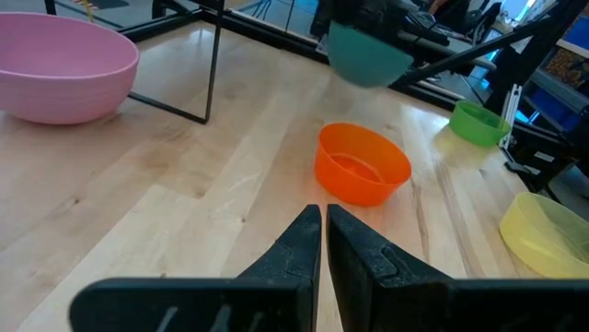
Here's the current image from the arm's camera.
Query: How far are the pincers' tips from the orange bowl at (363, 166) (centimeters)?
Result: about 30.0 centimetres
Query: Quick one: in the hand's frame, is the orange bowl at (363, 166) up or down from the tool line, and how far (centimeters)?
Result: down 7.7 centimetres
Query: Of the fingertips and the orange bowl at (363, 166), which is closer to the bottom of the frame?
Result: the fingertips
